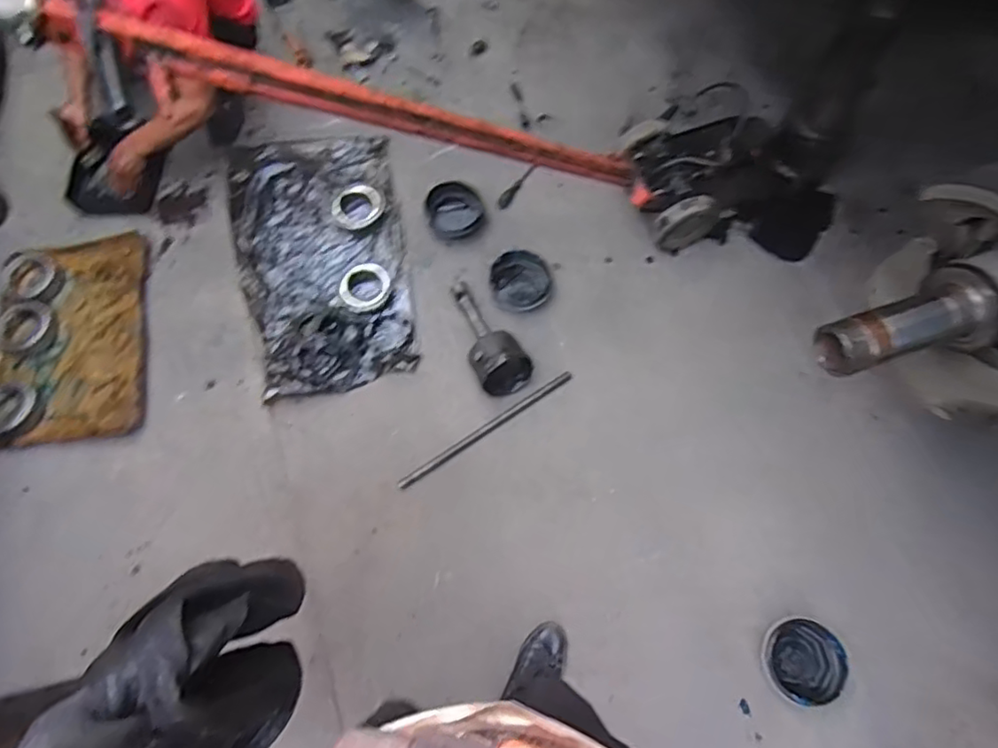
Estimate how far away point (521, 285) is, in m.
1.575
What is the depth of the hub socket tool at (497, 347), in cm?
150.4
